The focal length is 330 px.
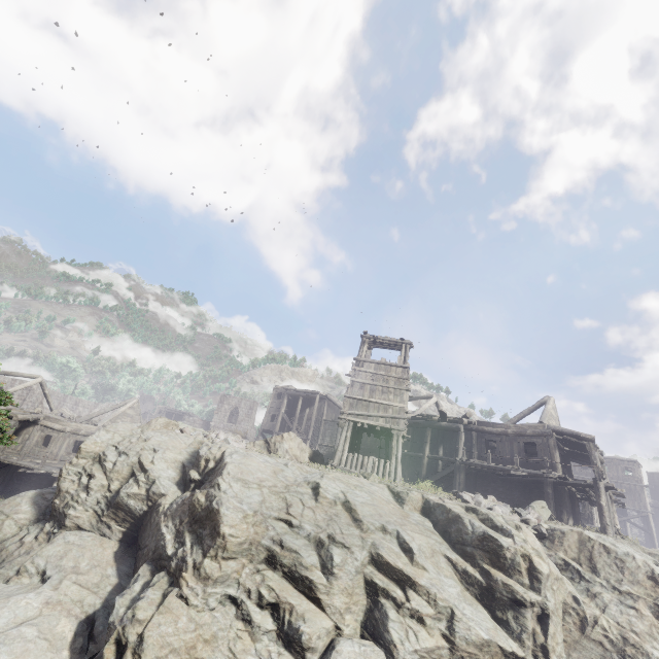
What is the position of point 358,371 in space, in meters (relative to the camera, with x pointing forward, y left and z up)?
(20.30, -1.81, -2.57)

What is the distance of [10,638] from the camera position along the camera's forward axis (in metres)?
7.64

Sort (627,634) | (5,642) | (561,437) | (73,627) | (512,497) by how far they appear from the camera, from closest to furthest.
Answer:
(5,642), (73,627), (627,634), (512,497), (561,437)

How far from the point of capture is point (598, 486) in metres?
16.6

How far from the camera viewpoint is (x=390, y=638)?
26.5 feet

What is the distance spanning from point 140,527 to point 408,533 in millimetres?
9107

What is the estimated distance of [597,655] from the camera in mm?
9312

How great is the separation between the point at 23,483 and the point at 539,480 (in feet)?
115

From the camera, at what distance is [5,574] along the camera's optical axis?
10.2 meters

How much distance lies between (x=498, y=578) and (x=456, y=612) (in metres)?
1.81

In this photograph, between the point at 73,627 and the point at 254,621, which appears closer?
the point at 254,621

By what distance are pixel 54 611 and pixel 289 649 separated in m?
6.55

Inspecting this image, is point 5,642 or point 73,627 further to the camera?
point 73,627

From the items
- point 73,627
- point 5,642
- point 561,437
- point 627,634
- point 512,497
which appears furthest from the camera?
point 561,437

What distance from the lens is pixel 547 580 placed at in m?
9.56

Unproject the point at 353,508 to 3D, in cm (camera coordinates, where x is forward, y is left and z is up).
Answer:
(1040, -76, -564)

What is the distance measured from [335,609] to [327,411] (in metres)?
32.3

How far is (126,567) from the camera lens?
10.5 m

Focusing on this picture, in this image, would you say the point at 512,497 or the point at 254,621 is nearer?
the point at 254,621

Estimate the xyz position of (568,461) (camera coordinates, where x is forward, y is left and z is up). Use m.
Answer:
(23.30, -16.93, -9.36)

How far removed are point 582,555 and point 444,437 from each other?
13.5 m

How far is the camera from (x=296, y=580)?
28.5 feet

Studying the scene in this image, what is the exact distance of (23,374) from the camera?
31344mm
